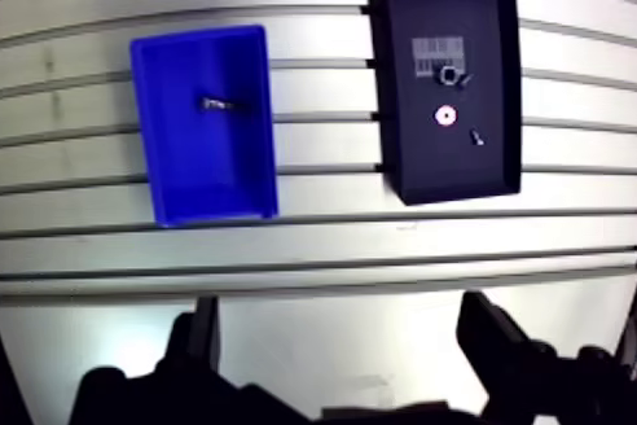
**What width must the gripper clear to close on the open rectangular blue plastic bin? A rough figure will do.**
Maybe 4 inches.

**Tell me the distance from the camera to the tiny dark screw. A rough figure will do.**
Depth: 17 inches.

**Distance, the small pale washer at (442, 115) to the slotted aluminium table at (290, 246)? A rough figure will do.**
Estimated: 8 inches.

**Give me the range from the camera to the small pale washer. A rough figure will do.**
It's about 17 inches away.

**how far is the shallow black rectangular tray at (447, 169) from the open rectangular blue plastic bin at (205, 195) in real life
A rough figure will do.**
9 inches or so.

